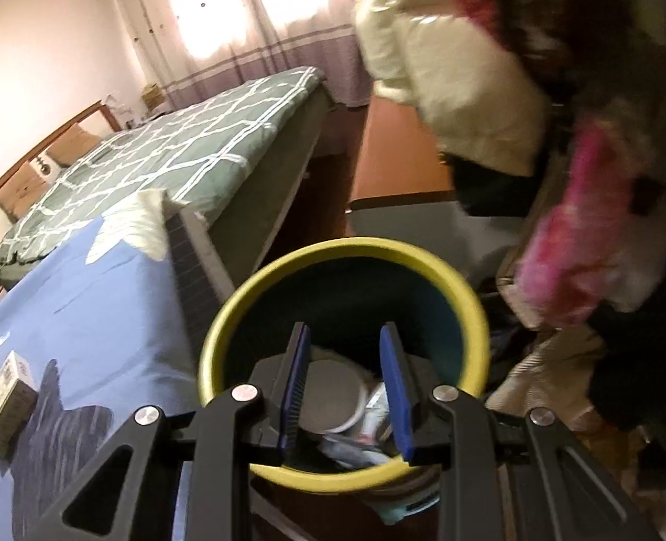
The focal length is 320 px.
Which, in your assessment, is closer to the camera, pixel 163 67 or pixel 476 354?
pixel 476 354

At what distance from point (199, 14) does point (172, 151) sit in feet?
6.997

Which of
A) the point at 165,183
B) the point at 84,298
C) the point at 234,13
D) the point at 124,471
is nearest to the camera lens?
the point at 124,471

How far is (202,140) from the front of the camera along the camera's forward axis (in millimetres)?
1203

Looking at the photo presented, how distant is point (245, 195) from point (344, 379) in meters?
0.822

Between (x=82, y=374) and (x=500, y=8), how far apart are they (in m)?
0.403

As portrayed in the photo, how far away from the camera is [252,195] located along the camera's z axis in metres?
1.067

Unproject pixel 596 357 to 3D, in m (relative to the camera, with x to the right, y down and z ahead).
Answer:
(0.271, 0.095, 0.241)

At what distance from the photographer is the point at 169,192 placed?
884 mm

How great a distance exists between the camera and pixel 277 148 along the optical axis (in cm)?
125.9

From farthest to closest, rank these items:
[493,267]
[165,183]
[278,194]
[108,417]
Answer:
[278,194], [165,183], [493,267], [108,417]

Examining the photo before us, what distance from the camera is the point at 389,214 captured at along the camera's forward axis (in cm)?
59.4

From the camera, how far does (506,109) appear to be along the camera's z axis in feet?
0.550

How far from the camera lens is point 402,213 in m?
0.587

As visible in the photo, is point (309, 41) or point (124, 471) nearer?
point (124, 471)

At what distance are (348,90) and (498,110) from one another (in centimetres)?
276.1

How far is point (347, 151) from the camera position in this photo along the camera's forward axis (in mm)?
2216

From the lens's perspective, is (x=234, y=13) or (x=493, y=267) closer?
(x=493, y=267)

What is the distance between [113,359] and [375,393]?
0.907 feet

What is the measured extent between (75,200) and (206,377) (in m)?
1.847

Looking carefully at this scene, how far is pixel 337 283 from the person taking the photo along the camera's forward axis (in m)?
0.341

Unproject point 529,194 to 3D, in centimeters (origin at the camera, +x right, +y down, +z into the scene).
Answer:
(22.8, -8.6, 31.5)

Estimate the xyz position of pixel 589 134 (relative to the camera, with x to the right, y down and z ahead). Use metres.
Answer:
(0.122, -0.063, 0.107)
